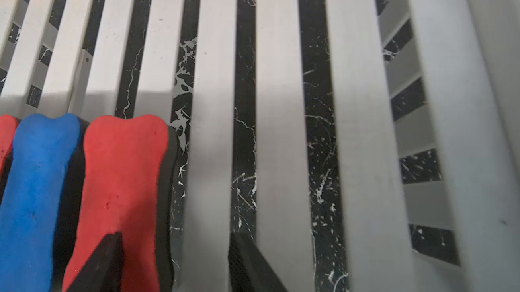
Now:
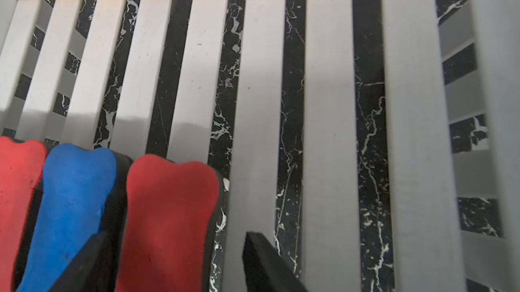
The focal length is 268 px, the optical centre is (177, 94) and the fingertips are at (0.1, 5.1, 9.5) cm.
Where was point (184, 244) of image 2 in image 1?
[139, 188]
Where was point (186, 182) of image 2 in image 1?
[139, 133]
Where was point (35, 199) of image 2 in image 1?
[5, 167]
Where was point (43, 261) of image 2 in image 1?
[12, 220]
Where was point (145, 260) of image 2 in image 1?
[104, 208]
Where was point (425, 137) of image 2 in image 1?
[364, 77]
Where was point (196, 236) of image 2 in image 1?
[149, 180]
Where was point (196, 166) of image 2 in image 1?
[147, 118]
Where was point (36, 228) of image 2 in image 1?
[5, 192]
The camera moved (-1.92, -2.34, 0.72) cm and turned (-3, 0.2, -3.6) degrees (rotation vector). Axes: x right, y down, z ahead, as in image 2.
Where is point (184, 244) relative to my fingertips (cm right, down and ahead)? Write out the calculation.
Same point in image 1: (139, 188)
Lens distortion: small
Without the rotation = (139, 188) rotated by (3, -0.2, 3.6) degrees = (133, 170)
Shift in y = 170 - 244 = -74 px
Pixels from centre = 170 - 94 = 76 px
Depth = (focal length × move down - pixels from centre × move ahead) / shift = (268 × (-2.34) - 76 × 0.72) / (-74) = (-627.12 - 54.72) / (-74) = -681.84 / (-74) = 9.2 cm
Right of the camera ≈ 0.2 cm
Down from the camera ≈ 4.8 cm
From the fingertips = (right, down, depth) - fingertips = (0.2, 4.8, 9.2) - (0.1, 5.1, 9.5) = (0.1, -0.3, -0.3) cm
Between the fingers? yes
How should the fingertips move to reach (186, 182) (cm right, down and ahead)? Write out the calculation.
Same point in image 1: (139, 133)
Lens distortion: small
Without the rotation = (139, 133) rotated by (3, -0.2, 3.6) degrees = (136, 116)
Shift in y = 116 - 182 = -66 px
Pixels from centre = 116 - 94 = 22 px
Depth = (focal length × move down - pixels from centre × move ahead) / shift = (268 × (-2.34) - 22 × 0.72) / (-66) = (-627.12 - 15.84) / (-66) = -642.96 / (-66) = 9.7 cm
Right of the camera ≈ 0.3 cm
Down from the camera ≈ 3.0 cm
From the fingertips = (right, down, depth) - fingertips = (0.3, 3.0, 9.7) - (0.1, 5.1, 9.5) = (0.2, -2.1, 0.2) cm
Between the fingers? maybe
